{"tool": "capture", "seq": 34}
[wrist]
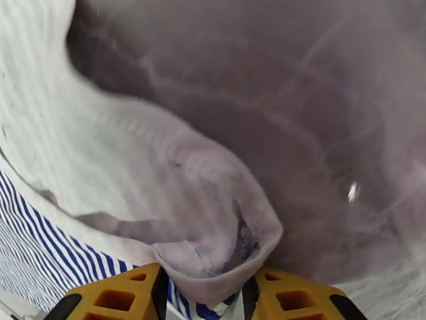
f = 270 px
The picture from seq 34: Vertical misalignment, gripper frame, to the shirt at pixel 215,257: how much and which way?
12 mm up
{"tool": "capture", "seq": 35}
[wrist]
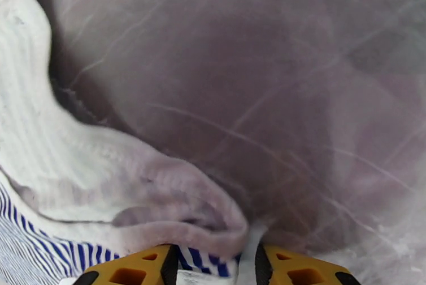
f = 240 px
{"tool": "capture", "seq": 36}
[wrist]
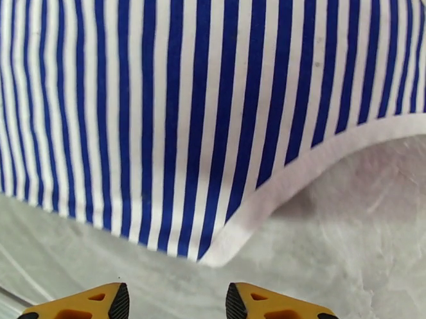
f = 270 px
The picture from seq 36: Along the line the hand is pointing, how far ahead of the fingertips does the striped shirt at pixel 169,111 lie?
39 mm
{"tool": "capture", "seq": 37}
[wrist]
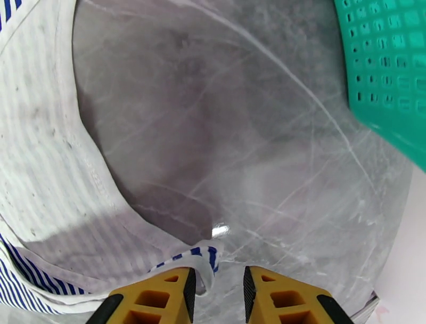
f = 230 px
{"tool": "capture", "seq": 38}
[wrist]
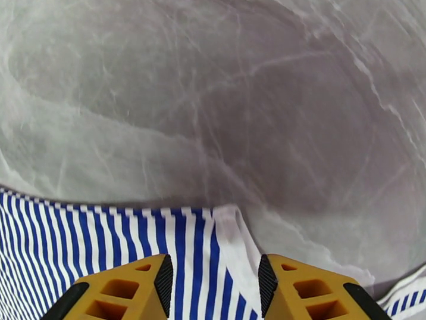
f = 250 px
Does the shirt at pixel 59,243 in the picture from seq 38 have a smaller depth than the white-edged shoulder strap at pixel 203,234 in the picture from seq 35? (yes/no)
No
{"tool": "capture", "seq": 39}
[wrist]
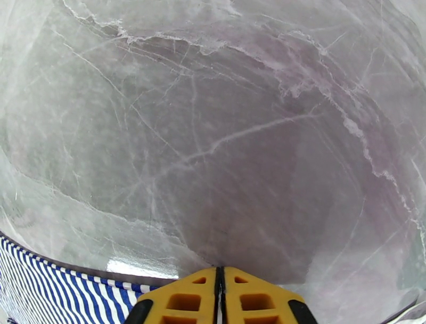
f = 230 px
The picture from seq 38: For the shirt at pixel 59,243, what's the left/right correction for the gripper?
99 mm to the left
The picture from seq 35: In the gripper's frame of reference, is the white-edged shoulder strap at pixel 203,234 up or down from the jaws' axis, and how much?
12 mm up
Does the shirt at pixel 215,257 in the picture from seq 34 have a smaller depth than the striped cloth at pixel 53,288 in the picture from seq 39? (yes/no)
Yes
